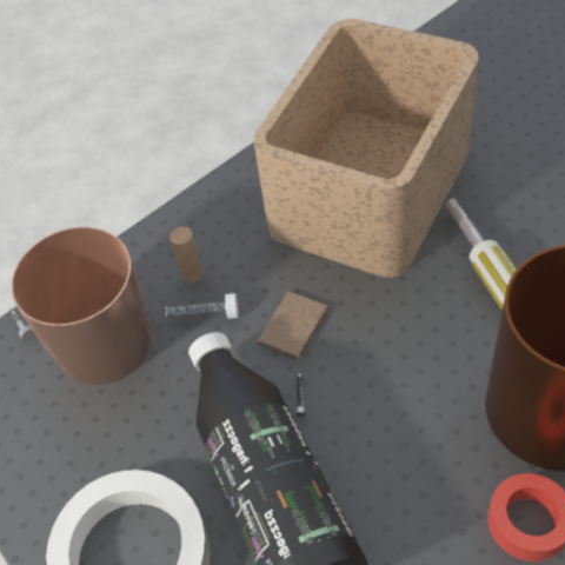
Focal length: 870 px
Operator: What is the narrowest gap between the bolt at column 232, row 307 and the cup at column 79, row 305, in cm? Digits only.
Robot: 1.5
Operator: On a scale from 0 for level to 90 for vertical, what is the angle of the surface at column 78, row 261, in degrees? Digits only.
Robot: 87
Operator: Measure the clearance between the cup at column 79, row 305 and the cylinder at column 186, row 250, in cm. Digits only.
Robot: 4.2
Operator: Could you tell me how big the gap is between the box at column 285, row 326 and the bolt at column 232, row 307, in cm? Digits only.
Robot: 2.4
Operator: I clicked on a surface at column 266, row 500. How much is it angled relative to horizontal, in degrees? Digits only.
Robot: 20
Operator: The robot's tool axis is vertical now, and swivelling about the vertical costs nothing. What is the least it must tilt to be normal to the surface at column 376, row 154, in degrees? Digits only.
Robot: 0
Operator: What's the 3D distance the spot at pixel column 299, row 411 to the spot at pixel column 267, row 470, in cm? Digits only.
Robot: 9.0
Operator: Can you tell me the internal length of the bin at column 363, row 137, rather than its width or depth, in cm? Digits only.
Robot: 14.6
